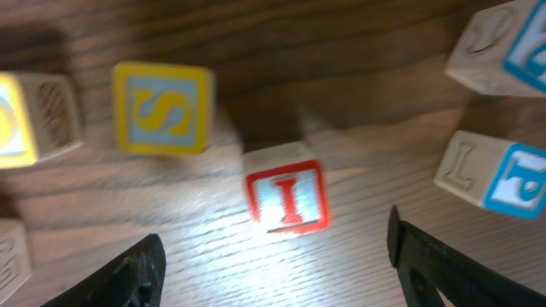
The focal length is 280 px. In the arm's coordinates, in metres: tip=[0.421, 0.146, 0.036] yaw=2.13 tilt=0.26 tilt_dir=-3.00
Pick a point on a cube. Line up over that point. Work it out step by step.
Cube: pixel (40, 124)
Going straight down, the gripper lands at: (266, 234)
Gap right in the picture ≈ -0.078 m
Gap up in the picture ≈ 0.043 m
Picture right, in the arm's axes = (cos(yaw), sin(yaw)) = (cos(2.13), sin(2.13)) = (-0.531, 0.848)
Picture up, in the arm's axes = (-sin(yaw), cos(yaw)) = (-0.848, -0.531)
Move = gap right * picture right + gap up * picture up = -0.078 * (-0.531, 0.848) + 0.043 * (-0.848, -0.531) = (0.005, -0.089) m
Goal = tip + move = (0.421, 0.146) + (0.005, -0.089) = (0.426, 0.057) m
Distance to move = sqrt(0.005^2 + (-0.089)^2) = 0.089 m
Already lined up (within 0.02 m)? 0.089 >= 0.02, so no
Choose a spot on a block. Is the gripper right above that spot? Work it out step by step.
Block: pixel (491, 170)
Going straight down, the gripper lands at: (266, 234)
Gap right in the picture ≈ 0.096 m
Gap up in the picture ≈ 0.023 m
Picture right, in the arm's axes = (cos(yaw), sin(yaw)) = (cos(2.13), sin(2.13)) = (-0.531, 0.848)
Picture up, in the arm's axes = (-sin(yaw), cos(yaw)) = (-0.848, -0.531)
Move = gap right * picture right + gap up * picture up = 0.096 * (-0.531, 0.848) + 0.023 * (-0.848, -0.531) = (-0.070, 0.069) m
Goal = tip + move = (0.421, 0.146) + (-0.070, 0.069) = (0.351, 0.215) m
Distance to move = sqrt((-0.070)^2 + 0.069^2) = 0.098 m
Lined up (within 0.02 m)? 0.098 >= 0.02, so no
